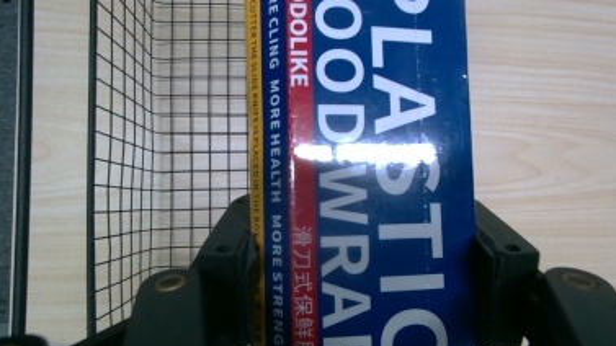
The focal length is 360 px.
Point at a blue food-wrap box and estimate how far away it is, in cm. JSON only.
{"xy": [360, 155], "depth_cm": 7.5}
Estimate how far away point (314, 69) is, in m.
0.07
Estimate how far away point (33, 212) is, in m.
0.23
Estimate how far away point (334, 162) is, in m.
0.07
